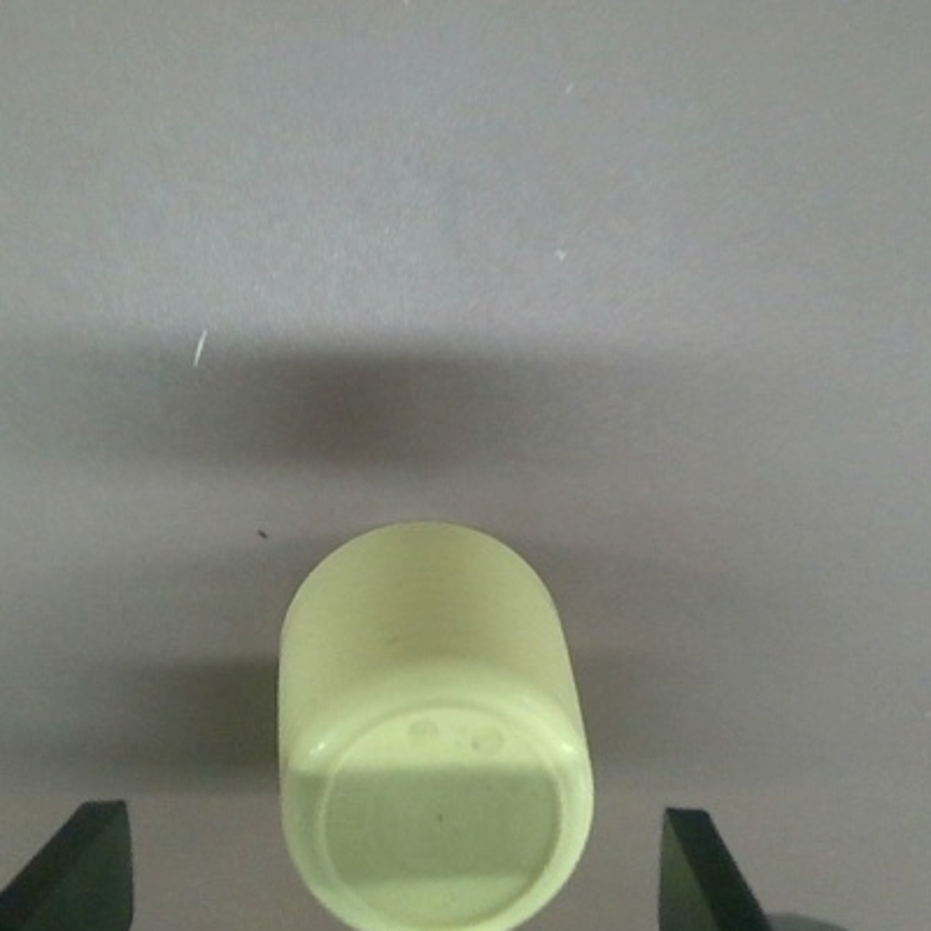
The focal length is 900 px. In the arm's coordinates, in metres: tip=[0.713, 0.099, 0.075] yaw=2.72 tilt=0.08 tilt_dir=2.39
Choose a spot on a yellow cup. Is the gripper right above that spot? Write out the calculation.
Yellow cup: pixel (429, 734)
Where the gripper would land: (405, 829)
Offset right in the image: about 0.004 m
Offset up in the image: about 0.021 m
Image right, in the arm's axes = (cos(yaw), sin(yaw)) = (cos(2.72), sin(2.72)) = (-0.912, 0.409)
Image up, in the arm's axes = (-sin(yaw), cos(yaw)) = (-0.409, -0.912)
Move = offset right * image right + offset up * image up = 0.004 * (-0.912, 0.409) + 0.021 * (-0.409, -0.912) = (-0.012, -0.018) m
Goal = tip + move = (0.713, 0.099) + (-0.012, -0.018) = (0.701, 0.081) m
Distance to move = sqrt((-0.012)^2 + (-0.018)^2) = 0.022 m
Lined up (within 0.02 m)? 0.022 >= 0.02, so no
